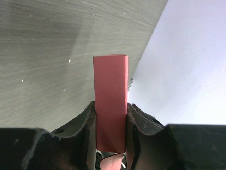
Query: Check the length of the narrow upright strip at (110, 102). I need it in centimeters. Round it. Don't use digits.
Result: Eight centimetres
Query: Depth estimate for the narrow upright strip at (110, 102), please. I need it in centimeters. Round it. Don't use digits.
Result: Eleven centimetres
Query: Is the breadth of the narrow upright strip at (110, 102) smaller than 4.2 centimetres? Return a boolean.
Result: True
